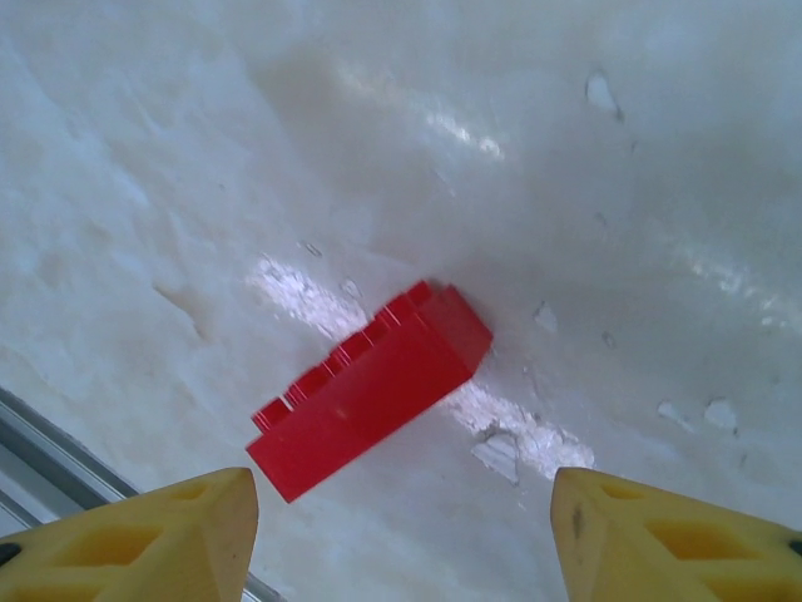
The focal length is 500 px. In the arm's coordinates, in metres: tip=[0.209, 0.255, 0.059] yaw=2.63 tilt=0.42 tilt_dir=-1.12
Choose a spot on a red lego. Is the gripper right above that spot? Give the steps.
Red lego: at (370, 383)
Spot straight below the gripper: (464, 395)
Gap right in the image: about -0.015 m
Gap up in the image: about 0.013 m
Image right, in the arm's axes = (cos(yaw), sin(yaw)) = (cos(2.63), sin(2.63)) = (-0.872, 0.490)
Image up, in the arm's axes = (-sin(yaw), cos(yaw)) = (-0.490, -0.872)
Move = gap right * image right + gap up * image up = -0.015 * (-0.872, 0.490) + 0.013 * (-0.490, -0.872) = (0.007, -0.019) m
New position = tip + move = (0.209, 0.255) + (0.007, -0.019) = (0.216, 0.236) m
Length of the move = sqrt(0.007^2 + (-0.019)^2) = 0.02025 m
Lined up (within 0.02 m)? 0.02025 >= 0.02, so no
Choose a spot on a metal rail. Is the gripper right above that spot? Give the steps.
Metal rail: at (50, 445)
Spot straight below the gripper: (464, 395)
Gap right in the image: about -0.173 m
Gap up in the image: about -0.045 m
Image right, in the arm's axes = (cos(yaw), sin(yaw)) = (cos(2.63), sin(2.63)) = (-0.872, 0.490)
Image up, in the arm's axes = (-sin(yaw), cos(yaw)) = (-0.490, -0.872)
Move = gap right * image right + gap up * image up = -0.173 * (-0.872, 0.490) + (-0.045) * (-0.490, -0.872) = (0.173, -0.046) m
New position = tip + move = (0.209, 0.255) + (0.173, -0.046) = (0.382, 0.209) m
Length of the move = sqrt(0.173^2 + (-0.046)^2) = 0.179 m
Lined up (within 0.02 m)? 0.179 >= 0.02, so no
